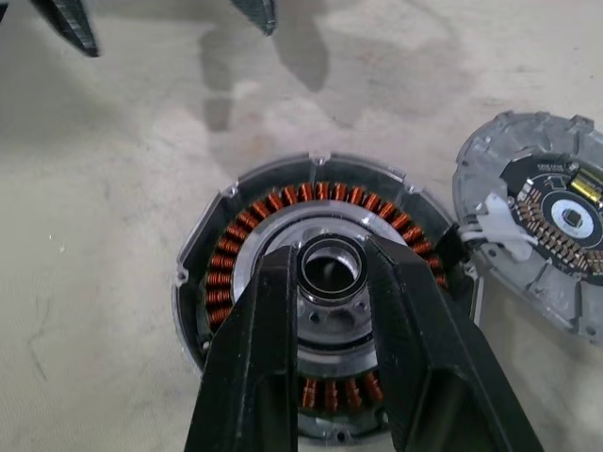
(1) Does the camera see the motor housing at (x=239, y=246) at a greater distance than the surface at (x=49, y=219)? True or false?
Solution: False
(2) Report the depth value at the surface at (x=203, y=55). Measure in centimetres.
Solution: 20.4 centimetres
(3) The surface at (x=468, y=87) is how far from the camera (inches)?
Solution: 8.0 inches
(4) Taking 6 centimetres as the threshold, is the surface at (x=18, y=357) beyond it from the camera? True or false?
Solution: True
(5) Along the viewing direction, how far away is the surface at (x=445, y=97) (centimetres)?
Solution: 19.8 centimetres
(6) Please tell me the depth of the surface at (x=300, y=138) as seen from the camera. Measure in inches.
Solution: 7.1 inches
